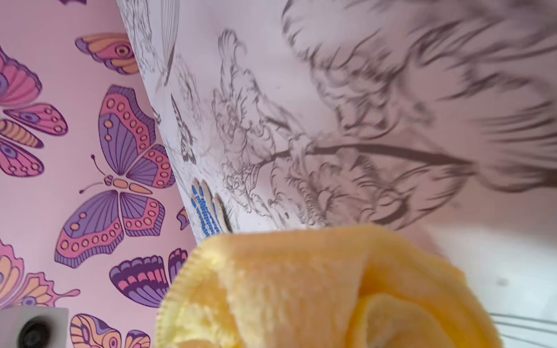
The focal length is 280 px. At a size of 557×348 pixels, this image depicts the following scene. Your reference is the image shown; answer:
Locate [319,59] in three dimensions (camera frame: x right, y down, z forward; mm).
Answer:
(18, -45, 122)

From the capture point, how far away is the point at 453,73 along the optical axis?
7.9 centimetres

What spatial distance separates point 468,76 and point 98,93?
1.783ft

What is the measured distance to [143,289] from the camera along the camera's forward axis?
58.5 cm

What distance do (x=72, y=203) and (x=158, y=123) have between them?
205mm

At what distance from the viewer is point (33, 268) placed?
0.484m

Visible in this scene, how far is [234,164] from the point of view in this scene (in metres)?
0.246

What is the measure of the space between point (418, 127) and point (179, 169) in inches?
15.56

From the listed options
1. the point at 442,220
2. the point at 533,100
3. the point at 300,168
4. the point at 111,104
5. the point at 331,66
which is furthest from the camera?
the point at 111,104

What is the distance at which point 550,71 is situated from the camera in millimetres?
61

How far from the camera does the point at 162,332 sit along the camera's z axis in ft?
0.223

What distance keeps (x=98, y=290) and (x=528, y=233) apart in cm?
64.1

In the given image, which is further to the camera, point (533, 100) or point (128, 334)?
point (128, 334)

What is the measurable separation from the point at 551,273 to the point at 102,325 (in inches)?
26.70

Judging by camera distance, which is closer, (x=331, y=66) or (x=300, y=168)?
(x=331, y=66)

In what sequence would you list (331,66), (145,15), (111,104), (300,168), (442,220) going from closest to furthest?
(442,220) → (331,66) → (300,168) → (145,15) → (111,104)

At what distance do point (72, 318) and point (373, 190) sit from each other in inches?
24.50

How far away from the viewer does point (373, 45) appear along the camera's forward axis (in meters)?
0.098

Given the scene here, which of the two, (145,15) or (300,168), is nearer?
(300,168)

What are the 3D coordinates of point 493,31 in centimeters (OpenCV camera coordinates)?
(5.4, -3.3, 6.8)

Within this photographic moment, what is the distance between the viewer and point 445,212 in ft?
0.307

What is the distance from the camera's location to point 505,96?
0.070 meters

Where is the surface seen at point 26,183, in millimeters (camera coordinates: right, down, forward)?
(-380, 14, 460)
